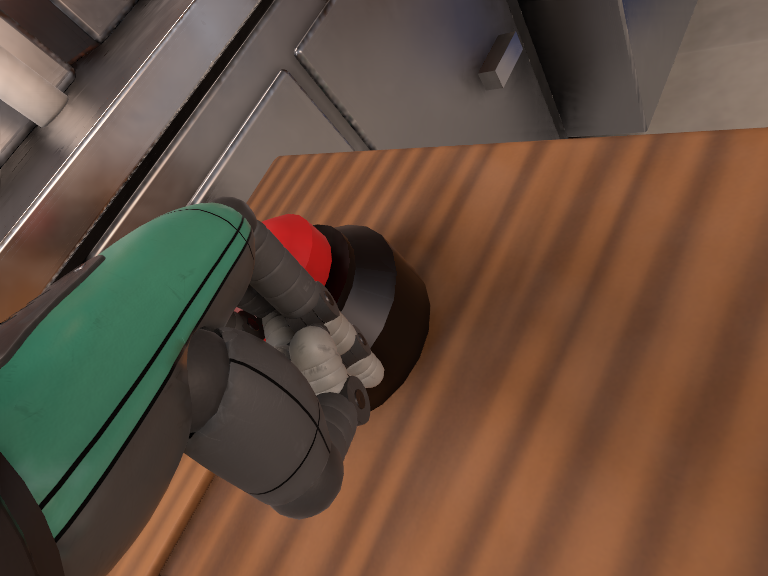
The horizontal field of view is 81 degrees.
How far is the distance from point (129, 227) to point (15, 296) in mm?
125

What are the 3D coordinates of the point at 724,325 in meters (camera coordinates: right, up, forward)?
(0.124, -0.014, 0.166)

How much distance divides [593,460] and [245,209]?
0.151 meters

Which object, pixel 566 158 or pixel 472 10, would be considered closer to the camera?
pixel 566 158

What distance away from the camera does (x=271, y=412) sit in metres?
0.098

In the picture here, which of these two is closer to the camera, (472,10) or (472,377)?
(472,377)

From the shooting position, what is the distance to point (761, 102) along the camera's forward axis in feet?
3.633

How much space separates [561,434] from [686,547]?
50mm

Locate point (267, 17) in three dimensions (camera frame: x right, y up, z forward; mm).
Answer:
(-143, 331, 555)

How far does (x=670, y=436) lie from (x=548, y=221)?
0.374 ft

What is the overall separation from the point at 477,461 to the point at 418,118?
66.9cm

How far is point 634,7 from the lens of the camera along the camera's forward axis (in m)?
0.932

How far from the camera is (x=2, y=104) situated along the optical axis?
66.3 cm

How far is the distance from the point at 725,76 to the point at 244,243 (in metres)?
1.530

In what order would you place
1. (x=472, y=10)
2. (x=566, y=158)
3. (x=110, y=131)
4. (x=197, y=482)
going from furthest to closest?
1. (x=472, y=10)
2. (x=110, y=131)
3. (x=197, y=482)
4. (x=566, y=158)

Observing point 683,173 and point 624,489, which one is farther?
point 683,173

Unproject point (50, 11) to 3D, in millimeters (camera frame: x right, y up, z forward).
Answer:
(-549, 455, 746)

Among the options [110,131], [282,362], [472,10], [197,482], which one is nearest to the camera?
[282,362]

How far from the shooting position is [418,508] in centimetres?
19.5

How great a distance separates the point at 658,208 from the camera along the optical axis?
202 millimetres

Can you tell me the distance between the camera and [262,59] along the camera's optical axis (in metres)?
0.559

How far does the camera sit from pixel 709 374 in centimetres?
16.1

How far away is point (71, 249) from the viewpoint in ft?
1.366
